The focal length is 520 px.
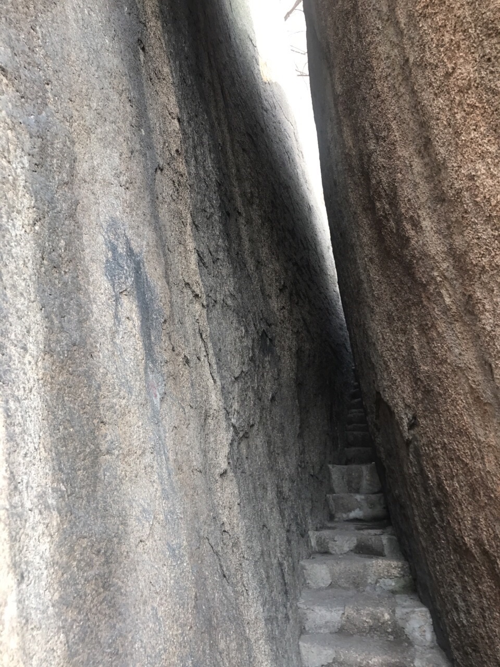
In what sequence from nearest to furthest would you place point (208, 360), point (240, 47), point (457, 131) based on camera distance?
point (457, 131), point (208, 360), point (240, 47)

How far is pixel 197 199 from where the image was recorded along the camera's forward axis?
2.32 meters

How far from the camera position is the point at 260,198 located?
349 centimetres

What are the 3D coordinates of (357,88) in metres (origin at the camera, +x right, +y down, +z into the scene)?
(0.51, -1.16, 2.45)

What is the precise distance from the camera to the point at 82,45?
5.18ft

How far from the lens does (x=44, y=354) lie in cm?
115

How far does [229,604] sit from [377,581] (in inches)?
58.1

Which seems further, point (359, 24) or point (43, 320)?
point (359, 24)

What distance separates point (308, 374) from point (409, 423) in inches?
50.6

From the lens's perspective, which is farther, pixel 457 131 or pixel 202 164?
pixel 202 164

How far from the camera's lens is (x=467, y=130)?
1.72 metres

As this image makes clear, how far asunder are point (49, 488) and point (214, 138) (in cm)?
219

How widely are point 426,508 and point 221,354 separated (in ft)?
3.96

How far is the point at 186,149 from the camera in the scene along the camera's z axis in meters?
2.29

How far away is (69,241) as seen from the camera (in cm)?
133

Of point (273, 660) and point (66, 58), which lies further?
point (273, 660)

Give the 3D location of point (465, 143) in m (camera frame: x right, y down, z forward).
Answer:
(0.73, -0.64, 1.74)

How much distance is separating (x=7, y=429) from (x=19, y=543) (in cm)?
21

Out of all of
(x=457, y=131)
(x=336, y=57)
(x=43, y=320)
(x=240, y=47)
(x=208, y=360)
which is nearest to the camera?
(x=43, y=320)

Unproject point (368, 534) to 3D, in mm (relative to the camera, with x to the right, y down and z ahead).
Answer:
(751, 1273, 3266)

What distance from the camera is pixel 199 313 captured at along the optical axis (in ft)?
6.91

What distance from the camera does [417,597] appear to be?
2871 mm

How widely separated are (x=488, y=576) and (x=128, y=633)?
1445 millimetres
